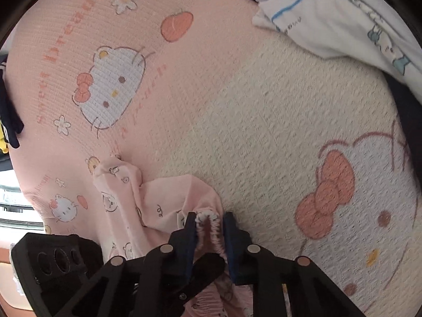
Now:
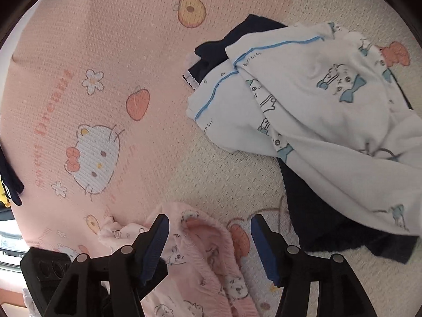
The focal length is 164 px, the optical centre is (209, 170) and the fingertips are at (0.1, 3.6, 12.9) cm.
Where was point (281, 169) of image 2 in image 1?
[390, 88]
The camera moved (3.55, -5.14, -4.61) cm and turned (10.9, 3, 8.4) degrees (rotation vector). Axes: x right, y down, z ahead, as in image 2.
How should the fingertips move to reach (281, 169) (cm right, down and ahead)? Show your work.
Same point in image 1: (390, 88)
Lens distortion: too large to triangulate
Depth by eye ≈ 13.0 cm
Right of the camera ≈ 6.1 cm
Down from the camera ≈ -0.1 cm
Offset = (right, down, depth) − fingertips = (6.1, -0.1, 13.0) − (0.1, 3.6, 12.9) = (6.0, -3.7, 0.1) cm
Between the fingers? no
